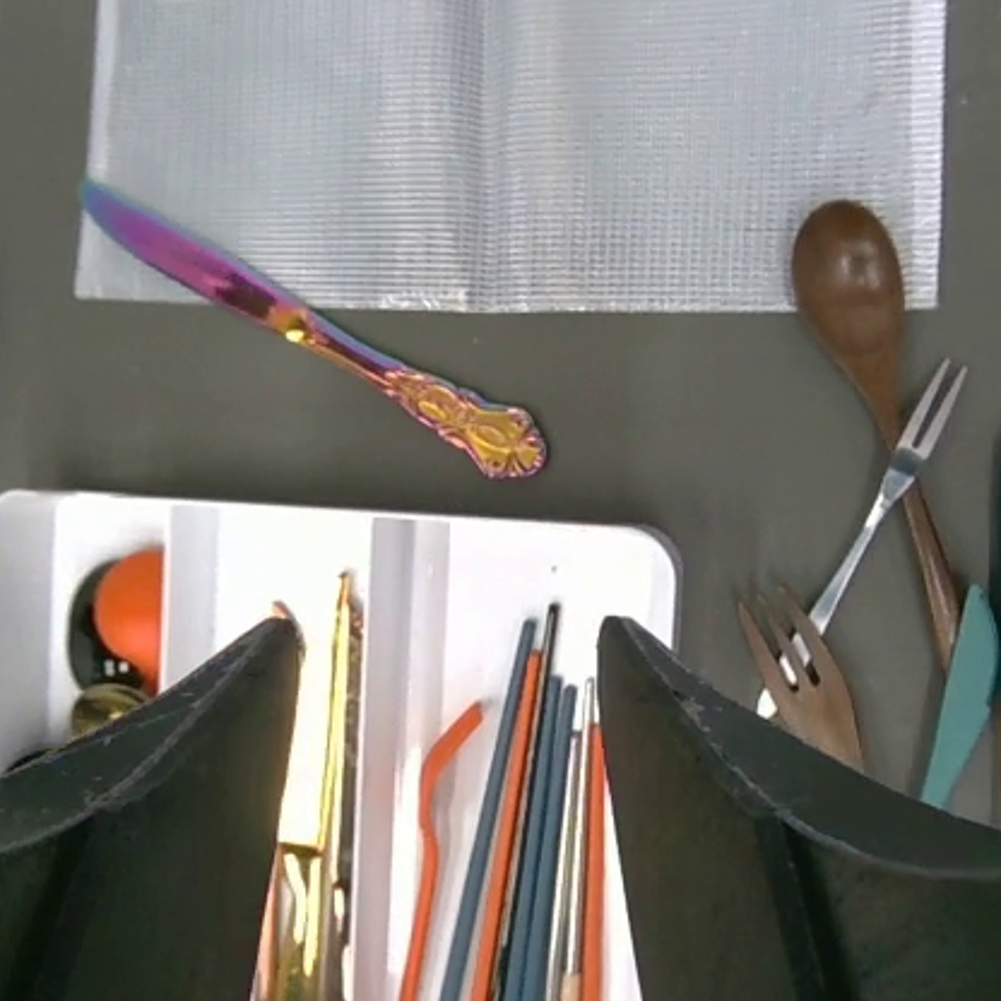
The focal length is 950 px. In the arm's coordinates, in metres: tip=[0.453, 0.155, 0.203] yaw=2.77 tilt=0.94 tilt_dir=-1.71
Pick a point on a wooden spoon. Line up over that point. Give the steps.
Wooden spoon: pixel (855, 282)
Spot straight below the gripper: (610, 581)
Error right in the picture ≈ 0.079 m
Error up in the picture ≈ 0.095 m
Picture right, in the arm's axes = (cos(yaw), sin(yaw)) = (cos(2.77), sin(2.77)) = (-0.932, 0.363)
Picture up, in the arm's axes = (-sin(yaw), cos(yaw)) = (-0.363, -0.932)
Move = error right · picture right + error up · picture up = 0.079 · (-0.932, 0.363) + 0.095 · (-0.363, -0.932) = (-0.108, -0.060) m
Goal = tip + move = (0.453, 0.155) + (-0.108, -0.060) = (0.345, 0.095) m
Distance to move = √((-0.108)² + (-0.060)²) = 0.124 m
Lined up to begin with (within 0.02 m)? 0.124 ≥ 0.02, so no
